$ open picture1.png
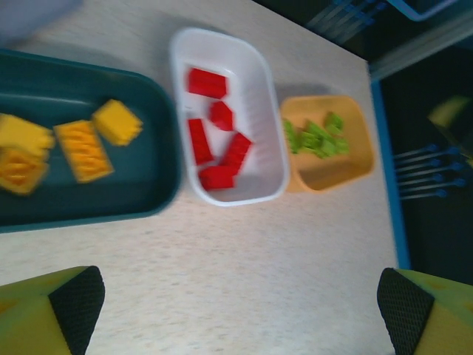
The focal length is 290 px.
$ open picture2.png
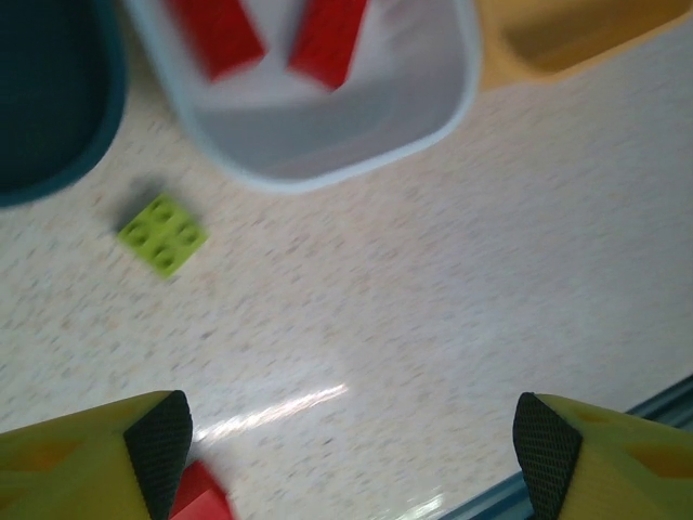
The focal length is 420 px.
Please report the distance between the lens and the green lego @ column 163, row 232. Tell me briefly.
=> Roughly 20.8cm.
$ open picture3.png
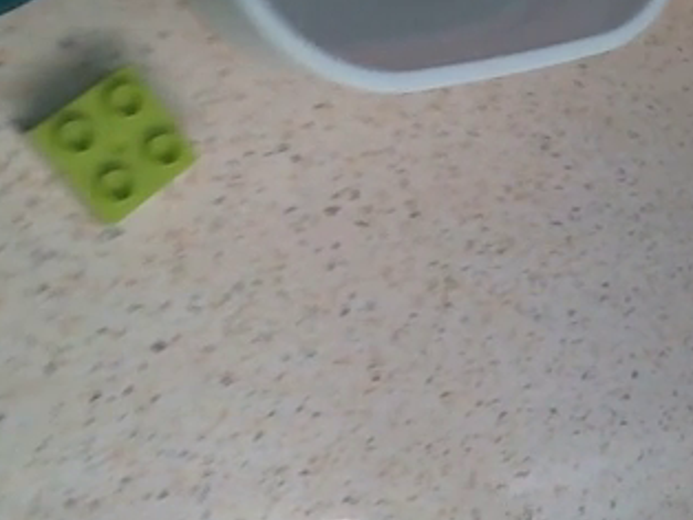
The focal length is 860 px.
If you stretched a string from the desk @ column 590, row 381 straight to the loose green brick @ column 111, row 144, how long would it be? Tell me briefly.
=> roughly 21.3cm
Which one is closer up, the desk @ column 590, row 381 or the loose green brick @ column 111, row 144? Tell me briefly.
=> The loose green brick, by the look of it.
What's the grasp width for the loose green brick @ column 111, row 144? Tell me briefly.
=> Around 3.2cm, I'd say.
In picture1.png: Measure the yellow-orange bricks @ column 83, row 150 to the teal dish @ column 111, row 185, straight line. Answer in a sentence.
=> The distance is about 5.2cm.
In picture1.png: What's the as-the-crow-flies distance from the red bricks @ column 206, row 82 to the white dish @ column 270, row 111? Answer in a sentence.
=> They're about 10.6cm apart.
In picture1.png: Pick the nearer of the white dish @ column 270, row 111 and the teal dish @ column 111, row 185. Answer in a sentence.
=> It's the teal dish.
